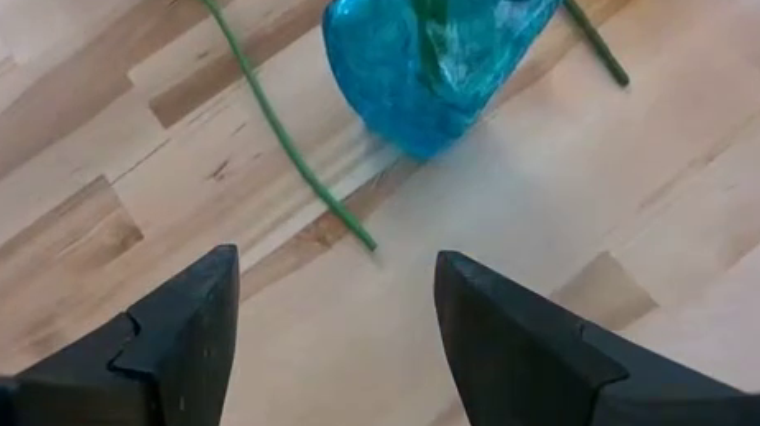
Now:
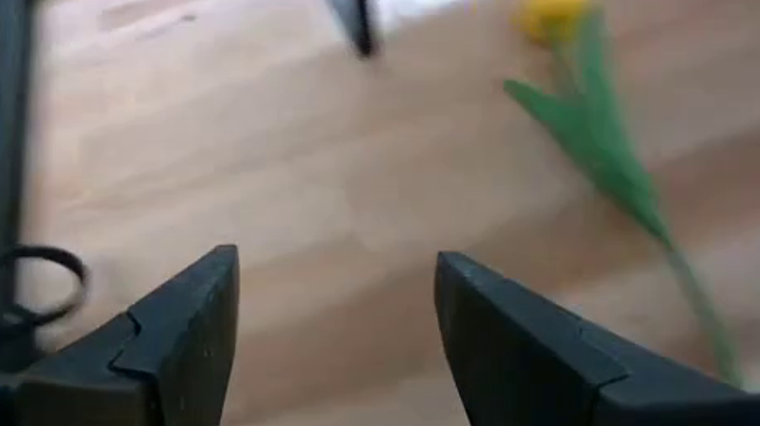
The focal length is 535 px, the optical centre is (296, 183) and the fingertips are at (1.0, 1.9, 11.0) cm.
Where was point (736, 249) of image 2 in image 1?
out of view
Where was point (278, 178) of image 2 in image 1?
out of view
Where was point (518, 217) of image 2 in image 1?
[119, 9]
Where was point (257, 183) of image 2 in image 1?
out of view
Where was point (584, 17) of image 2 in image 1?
out of view
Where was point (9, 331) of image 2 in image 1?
out of view
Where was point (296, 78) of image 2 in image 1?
out of view
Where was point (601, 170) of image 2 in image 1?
out of view
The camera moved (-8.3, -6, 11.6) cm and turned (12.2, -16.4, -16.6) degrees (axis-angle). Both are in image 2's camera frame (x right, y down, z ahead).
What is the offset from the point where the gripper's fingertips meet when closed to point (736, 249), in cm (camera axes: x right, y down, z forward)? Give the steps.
In image 1: out of view, so can't triangulate
Depth ≈ 20.5 cm
Right of the camera ≈ 17.1 cm
Down from the camera ≈ 2.6 cm
Offset = (right, down, depth) - fingertips = (17.1, 2.6, 20.5) - (1.0, 1.9, 11.0) = (16.1, 0.7, 9.5) cm
Between the fingers? no
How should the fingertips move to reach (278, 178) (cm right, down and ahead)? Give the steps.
In image 1: out of view, so can't triangulate
Depth ≈ 27.3 cm
Right of the camera = (x - centre x) · depth / focal length = (278 - 296) · 27.3 / 535 = -0.9 cm
Down from the camera = (y - centre y) · depth / focal length = (178 - 183) · 27.3 / 535 = -0.3 cm
Offset = (right, down, depth) - fingertips = (-0.9, -0.3, 27.3) - (1.0, 1.9, 11.0) = (-1.9, -2.2, 16.3) cm
Between the fingers? no
